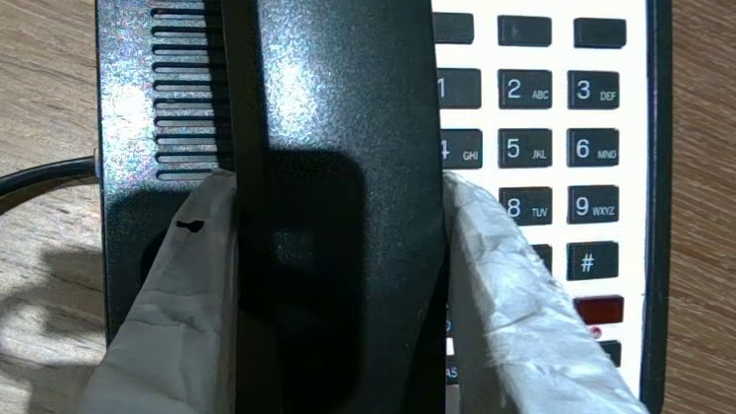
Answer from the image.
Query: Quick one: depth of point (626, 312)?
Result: 0.187 metres.
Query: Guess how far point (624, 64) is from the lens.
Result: 0.187 metres.
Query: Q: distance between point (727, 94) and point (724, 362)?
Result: 0.102 metres.
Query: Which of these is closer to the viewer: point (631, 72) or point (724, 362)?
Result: Point (631, 72).
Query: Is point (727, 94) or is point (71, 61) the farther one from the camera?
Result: Point (727, 94).
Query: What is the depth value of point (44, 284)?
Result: 0.173 metres.
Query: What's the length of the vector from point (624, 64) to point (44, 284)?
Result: 0.173 metres.
